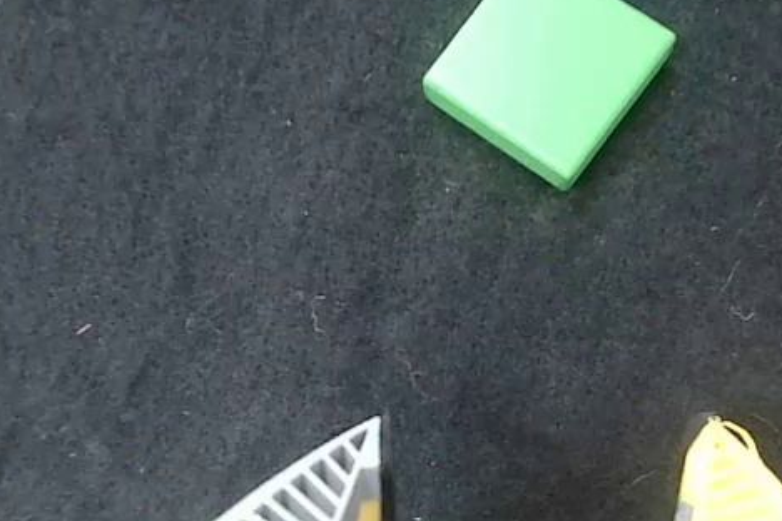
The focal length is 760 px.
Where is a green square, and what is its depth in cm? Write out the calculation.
Location: (552, 60)
Endpoints: (477, 10), (618, 117)
Apparent size = sqrt((618 - 477)^2 + (117 - 10)^2) = 177 px
Actual size ≈ 3.5 cm
Distance from the camera = focal length * actual size / apparent size = 760 * 3.5 / 177 = 15.0 cm
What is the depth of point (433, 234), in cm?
15.3
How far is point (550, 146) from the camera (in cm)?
14.5
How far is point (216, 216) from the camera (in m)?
0.159
